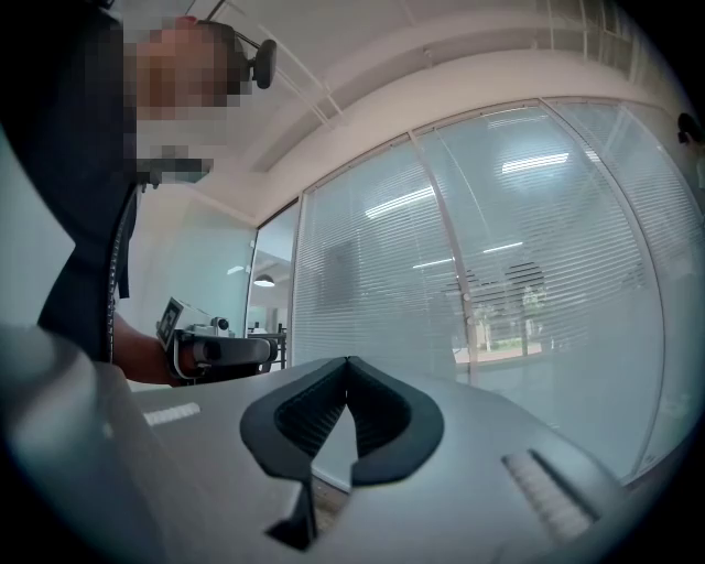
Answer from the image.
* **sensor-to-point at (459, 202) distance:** 69 cm
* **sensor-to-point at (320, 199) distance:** 135 cm
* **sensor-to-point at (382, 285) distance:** 85 cm
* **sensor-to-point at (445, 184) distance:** 75 cm
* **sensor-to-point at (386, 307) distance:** 81 cm
